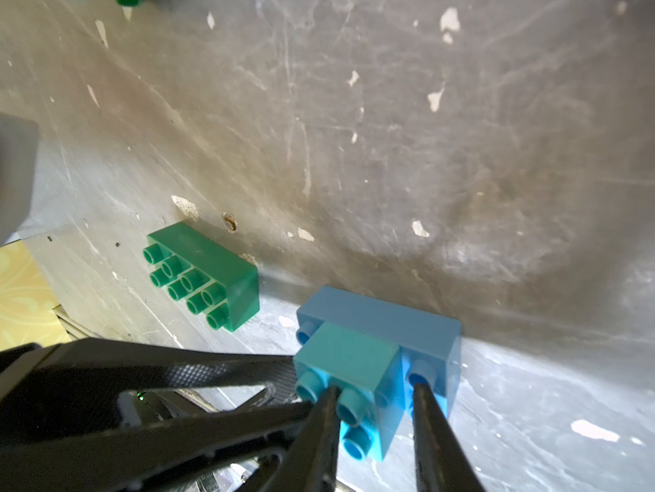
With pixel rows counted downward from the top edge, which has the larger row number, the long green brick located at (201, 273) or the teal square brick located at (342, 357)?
the teal square brick
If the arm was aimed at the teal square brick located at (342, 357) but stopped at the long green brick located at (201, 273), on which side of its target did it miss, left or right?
left
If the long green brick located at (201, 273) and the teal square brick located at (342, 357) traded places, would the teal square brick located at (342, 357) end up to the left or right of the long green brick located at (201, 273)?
left
